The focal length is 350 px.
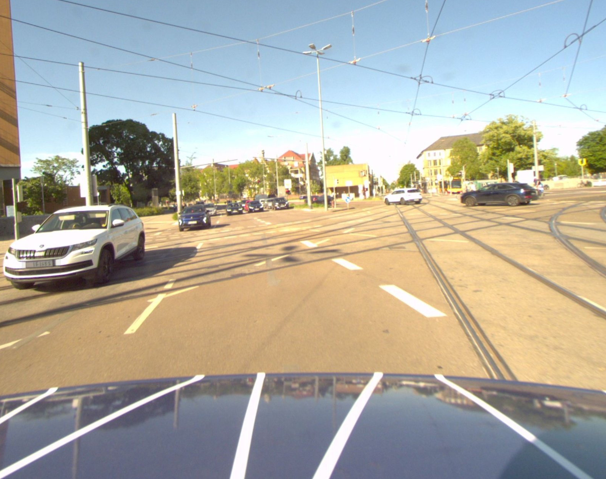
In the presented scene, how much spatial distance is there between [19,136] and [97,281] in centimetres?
4767

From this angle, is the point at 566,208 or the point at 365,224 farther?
the point at 566,208

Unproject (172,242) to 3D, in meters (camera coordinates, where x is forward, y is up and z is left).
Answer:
(14.59, -0.12, 5.74)

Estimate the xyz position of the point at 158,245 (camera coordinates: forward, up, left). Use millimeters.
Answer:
(13653, -260, 5989)

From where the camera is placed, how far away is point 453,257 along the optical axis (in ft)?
30.3

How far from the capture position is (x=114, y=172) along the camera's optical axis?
66116mm

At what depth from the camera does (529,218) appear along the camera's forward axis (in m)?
17.7

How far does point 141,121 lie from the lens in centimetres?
7009

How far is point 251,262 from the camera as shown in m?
9.17

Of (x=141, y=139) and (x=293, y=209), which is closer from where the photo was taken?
(x=293, y=209)

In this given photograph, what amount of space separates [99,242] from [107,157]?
259 feet

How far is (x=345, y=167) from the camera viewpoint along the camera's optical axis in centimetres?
7703

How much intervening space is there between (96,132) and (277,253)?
7140 cm

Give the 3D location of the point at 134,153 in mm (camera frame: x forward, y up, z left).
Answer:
(64651, 17094, 34091)

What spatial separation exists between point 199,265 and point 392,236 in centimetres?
758

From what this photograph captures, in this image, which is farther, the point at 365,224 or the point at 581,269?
the point at 365,224

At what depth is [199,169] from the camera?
1638 inches

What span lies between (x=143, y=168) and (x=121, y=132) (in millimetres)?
10159

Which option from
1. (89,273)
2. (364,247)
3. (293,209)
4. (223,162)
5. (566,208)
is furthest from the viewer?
(293,209)

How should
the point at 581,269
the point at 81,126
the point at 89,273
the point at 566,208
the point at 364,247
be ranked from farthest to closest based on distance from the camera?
1. the point at 566,208
2. the point at 81,126
3. the point at 364,247
4. the point at 581,269
5. the point at 89,273

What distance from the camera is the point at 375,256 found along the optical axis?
9923 mm

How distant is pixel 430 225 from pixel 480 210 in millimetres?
9486

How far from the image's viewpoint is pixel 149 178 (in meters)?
64.8
